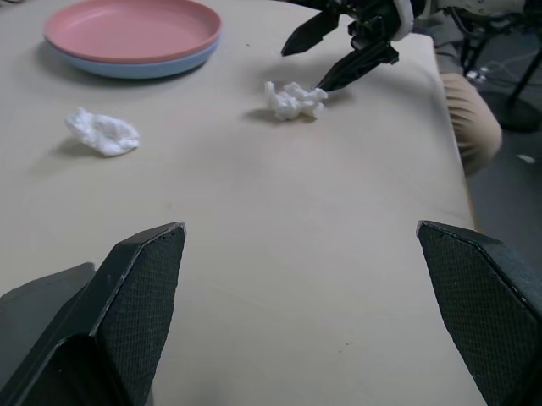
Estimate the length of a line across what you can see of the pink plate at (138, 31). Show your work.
Real size: about 19.1 cm
Endpoints: (45, 31), (218, 31)
Size in the image = 218 - 45 = 173 px
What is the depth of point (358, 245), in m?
0.221
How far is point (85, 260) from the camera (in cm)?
20.0
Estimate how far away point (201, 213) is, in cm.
23.2
